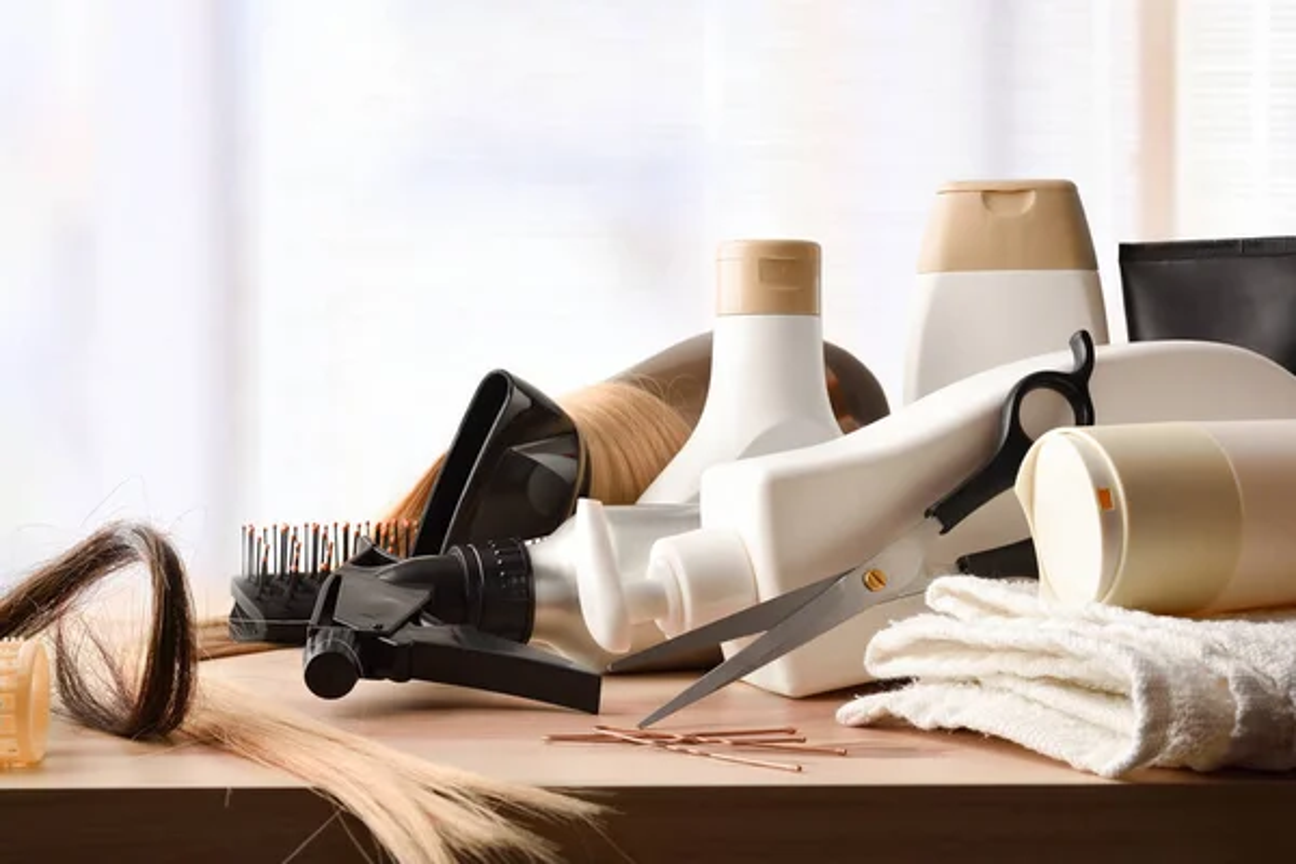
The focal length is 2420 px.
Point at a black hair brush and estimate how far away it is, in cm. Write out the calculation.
Pixel: (299, 573)
Edges: (230, 616), (409, 521)
Apparent size = √((409 - 230)² + (616 - 521)²) = 203 px
Physical size ≈ 7.5 cm
Depth = focal length × physical size / apparent size = 2420 × 7.5 / 203 = 89.4 cm
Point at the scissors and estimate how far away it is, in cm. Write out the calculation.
Pixel: (888, 564)
Edges: (642, 724), (1091, 405)
Apparent size = √((1091 - 642)² + (724 - 405)²) = 551 px
Physical size ≈ 17.2 cm
Depth = focal length × physical size / apparent size = 2420 × 17.2 / 551 = 75.5 cm
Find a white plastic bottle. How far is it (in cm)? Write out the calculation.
Pixel: (759, 366)
Edges: (696, 500), (798, 240)
Apparent size = √((798 - 696)² + (500 - 240)²) = 279 px
Physical size ≈ 9.8 cm
Depth = focal length × physical size / apparent size = 2420 × 9.8 / 279 = 85.0 cm
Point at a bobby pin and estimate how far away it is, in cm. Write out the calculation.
Pixel: (703, 752)
Edges: (601, 731), (800, 770)
Apparent size = √((800 - 601)² + (770 - 731)²) = 203 px
Physical size ≈ 5.8 cm
Depth = focal length × physical size / apparent size = 2420 × 5.8 / 203 = 69.1 cm
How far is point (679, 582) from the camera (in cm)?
75.6
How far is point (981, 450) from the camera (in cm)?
77.3
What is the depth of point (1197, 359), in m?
0.79
